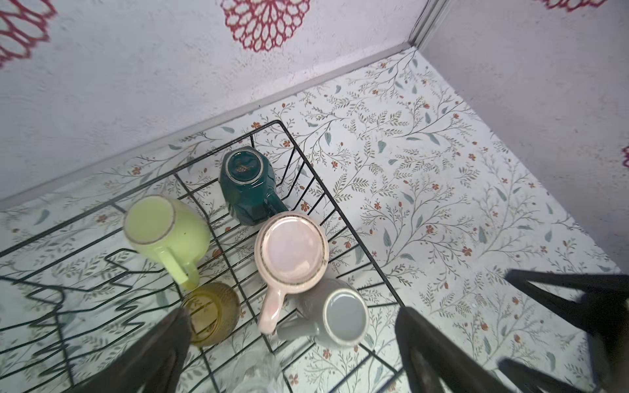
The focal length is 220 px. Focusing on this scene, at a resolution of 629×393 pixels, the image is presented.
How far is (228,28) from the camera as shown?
36.6cm

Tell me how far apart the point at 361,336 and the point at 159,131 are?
1.588 feet

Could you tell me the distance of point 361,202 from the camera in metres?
0.429

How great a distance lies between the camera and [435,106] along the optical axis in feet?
1.759

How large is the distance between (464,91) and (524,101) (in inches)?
5.28

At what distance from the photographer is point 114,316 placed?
32.6 cm

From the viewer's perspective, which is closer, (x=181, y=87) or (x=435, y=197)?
(x=181, y=87)

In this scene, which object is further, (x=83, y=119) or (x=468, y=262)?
(x=468, y=262)

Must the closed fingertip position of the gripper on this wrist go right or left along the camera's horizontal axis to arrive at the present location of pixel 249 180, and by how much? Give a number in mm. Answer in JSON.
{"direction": "left", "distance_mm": 56}

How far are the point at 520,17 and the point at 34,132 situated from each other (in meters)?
0.912

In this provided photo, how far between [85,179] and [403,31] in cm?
81.5

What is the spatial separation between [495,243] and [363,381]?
34.6 cm

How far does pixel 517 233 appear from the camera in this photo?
43.7 cm

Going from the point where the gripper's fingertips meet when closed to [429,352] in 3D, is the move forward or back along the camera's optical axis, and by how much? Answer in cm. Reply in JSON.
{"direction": "back", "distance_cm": 2.1}

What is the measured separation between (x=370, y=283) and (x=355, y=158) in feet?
0.762

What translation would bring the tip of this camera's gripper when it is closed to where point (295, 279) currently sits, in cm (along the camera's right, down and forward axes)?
(0.0, 3.4, 13.9)

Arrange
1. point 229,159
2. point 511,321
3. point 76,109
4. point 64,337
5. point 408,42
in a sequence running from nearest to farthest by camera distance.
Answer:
1. point 229,159
2. point 64,337
3. point 76,109
4. point 511,321
5. point 408,42

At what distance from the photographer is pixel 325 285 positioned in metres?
0.265

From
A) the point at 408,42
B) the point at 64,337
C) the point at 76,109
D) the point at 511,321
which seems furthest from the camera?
the point at 408,42

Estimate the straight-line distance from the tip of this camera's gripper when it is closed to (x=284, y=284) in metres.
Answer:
0.142

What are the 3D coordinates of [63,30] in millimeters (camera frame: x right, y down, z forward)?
(-281, -187, 265)

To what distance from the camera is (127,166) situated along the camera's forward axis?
40.9 cm

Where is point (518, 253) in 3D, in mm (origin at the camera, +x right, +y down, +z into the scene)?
(429, 106, 422)

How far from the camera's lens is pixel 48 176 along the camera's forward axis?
393mm

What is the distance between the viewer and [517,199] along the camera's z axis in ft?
1.524

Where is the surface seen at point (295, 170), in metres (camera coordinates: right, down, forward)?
(-0.001, -0.045, 0.441)
